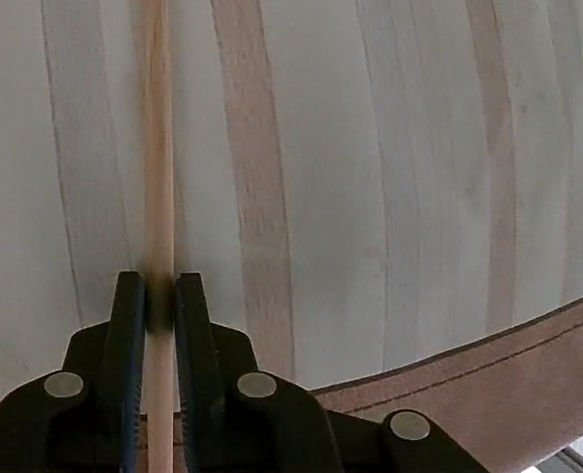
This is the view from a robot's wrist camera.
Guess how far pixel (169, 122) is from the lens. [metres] 0.118 metres.
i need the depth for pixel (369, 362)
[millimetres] 153 millimetres.
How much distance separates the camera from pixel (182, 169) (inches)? 4.8 inches.
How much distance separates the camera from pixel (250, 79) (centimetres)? 12.2 centimetres.
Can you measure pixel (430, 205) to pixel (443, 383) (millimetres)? 66 millimetres.
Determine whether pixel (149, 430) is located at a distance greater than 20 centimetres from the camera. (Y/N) N.
